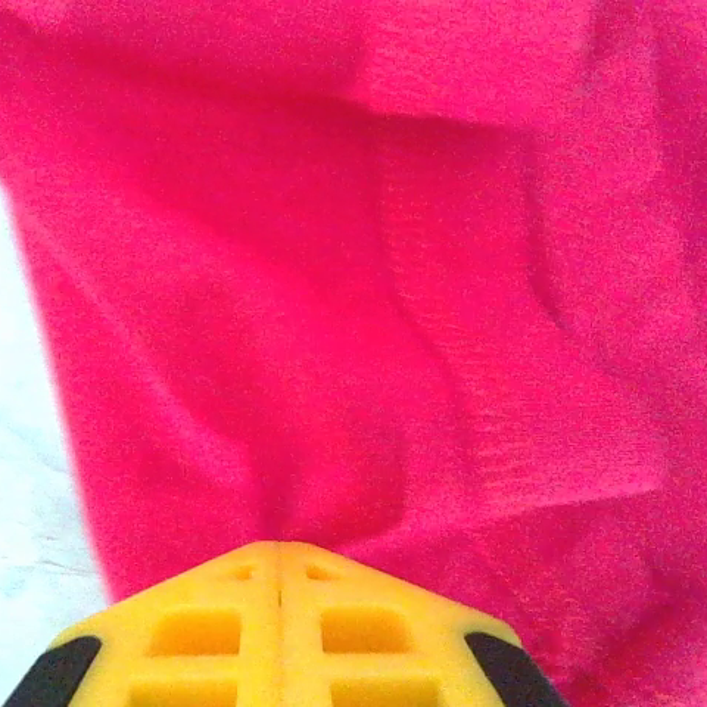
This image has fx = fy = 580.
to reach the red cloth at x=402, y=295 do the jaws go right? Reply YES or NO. YES
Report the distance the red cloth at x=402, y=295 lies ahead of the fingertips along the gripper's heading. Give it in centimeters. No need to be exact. about 3 cm
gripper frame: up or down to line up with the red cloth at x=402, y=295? up
